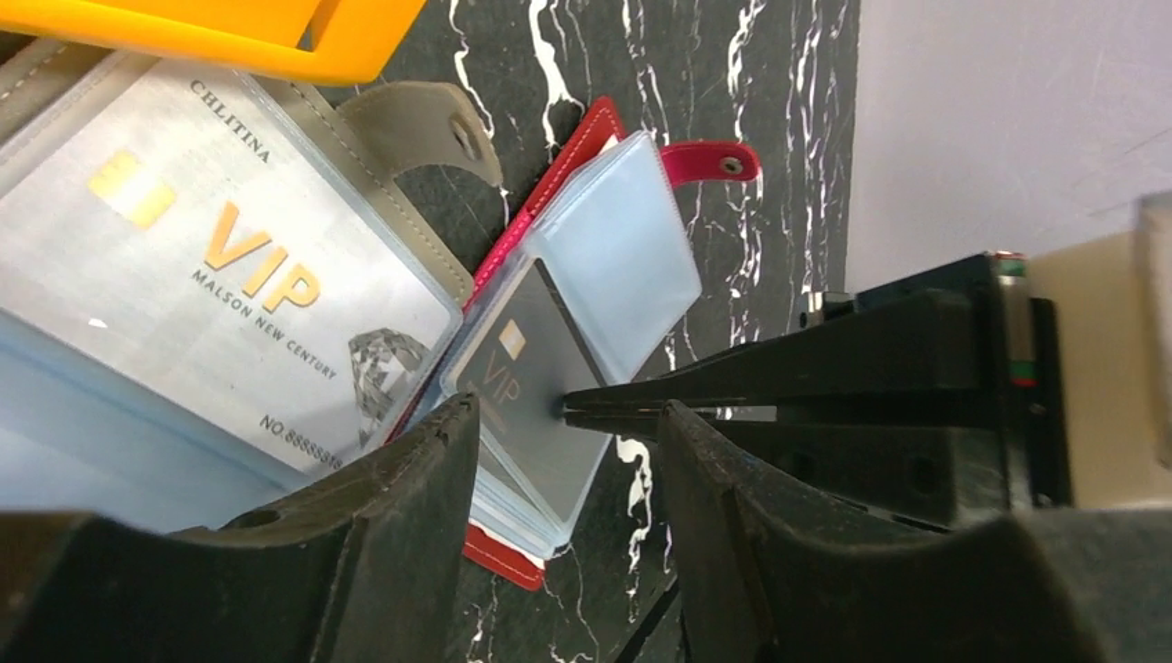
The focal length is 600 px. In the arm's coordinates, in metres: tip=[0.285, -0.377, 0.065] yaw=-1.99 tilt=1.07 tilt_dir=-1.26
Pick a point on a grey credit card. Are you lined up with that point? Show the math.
Grey credit card: at (527, 362)
Going straight down, the gripper lands at: (461, 379)
Offset right in the image: about 0.028 m
Offset up in the image: about -0.002 m
Image right, in the arm's axes = (cos(yaw), sin(yaw)) = (cos(-1.99), sin(-1.99)) = (-0.407, -0.913)
Image up, in the arm's axes = (-sin(yaw), cos(yaw)) = (0.913, -0.407)
Move = offset right * image right + offset up * image up = 0.028 * (-0.407, -0.913) + (-0.002) * (0.913, -0.407) = (-0.013, -0.025) m
New position = tip + move = (0.285, -0.377) + (-0.013, -0.025) = (0.272, -0.402) m
Length of the move = sqrt((-0.013)^2 + (-0.025)^2) = 0.028 m
Lined up (within 0.02 m)? 0.028 >= 0.02, so no
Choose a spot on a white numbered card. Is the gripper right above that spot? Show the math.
White numbered card: at (196, 261)
Going straight down, the gripper lands at: (461, 379)
Offset right in the image: about -0.064 m
Offset up in the image: about 0.040 m
Image right, in the arm's axes = (cos(yaw), sin(yaw)) = (cos(-1.99), sin(-1.99)) = (-0.407, -0.913)
Image up, in the arm's axes = (-sin(yaw), cos(yaw)) = (0.913, -0.407)
Move = offset right * image right + offset up * image up = -0.064 * (-0.407, -0.913) + 0.040 * (0.913, -0.407) = (0.063, 0.042) m
New position = tip + move = (0.285, -0.377) + (0.063, 0.042) = (0.348, -0.335) m
Length of the move = sqrt(0.063^2 + 0.042^2) = 0.076 m
Lined up (within 0.02 m)? 0.076 >= 0.02, so no
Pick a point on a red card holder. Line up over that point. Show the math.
Red card holder: at (701, 159)
Going straight down, the gripper lands at: (461, 379)
Offset right in the image: about 0.121 m
Offset up in the image: about 0.064 m
Image right, in the arm's axes = (cos(yaw), sin(yaw)) = (cos(-1.99), sin(-1.99)) = (-0.407, -0.913)
Image up, in the arm's axes = (-sin(yaw), cos(yaw)) = (0.913, -0.407)
Move = offset right * image right + offset up * image up = 0.121 * (-0.407, -0.913) + 0.064 * (0.913, -0.407) = (0.009, -0.137) m
New position = tip + move = (0.285, -0.377) + (0.009, -0.137) = (0.294, -0.514) m
Length of the move = sqrt(0.009^2 + (-0.137)^2) = 0.137 m
Lined up to begin with (within 0.02 m)? 0.137 >= 0.02, so no
